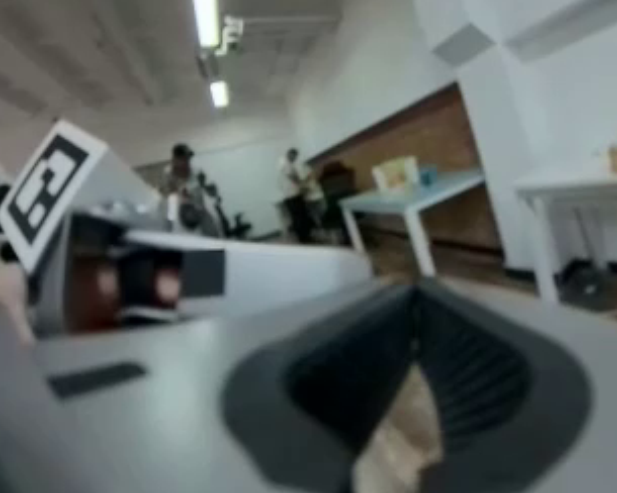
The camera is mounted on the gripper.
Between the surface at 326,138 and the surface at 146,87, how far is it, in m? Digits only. 3.517
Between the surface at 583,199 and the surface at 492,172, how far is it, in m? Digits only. 0.897
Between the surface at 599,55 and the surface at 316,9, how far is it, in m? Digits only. 3.294
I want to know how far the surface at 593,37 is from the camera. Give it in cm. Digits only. 74.6
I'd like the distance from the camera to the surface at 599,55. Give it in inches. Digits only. 30.2
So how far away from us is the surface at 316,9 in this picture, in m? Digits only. 2.991
